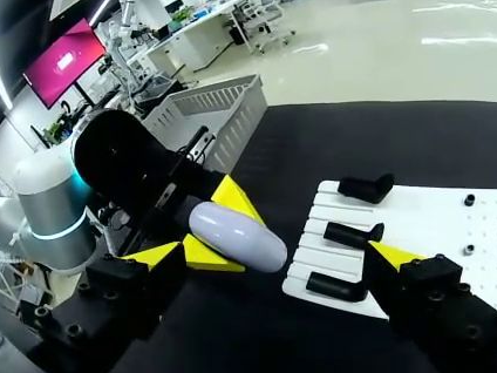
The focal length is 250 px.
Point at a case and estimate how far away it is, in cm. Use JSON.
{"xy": [239, 236], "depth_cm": 11.3}
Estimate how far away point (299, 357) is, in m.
0.197
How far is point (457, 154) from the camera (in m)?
0.273
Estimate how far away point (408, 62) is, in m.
1.736
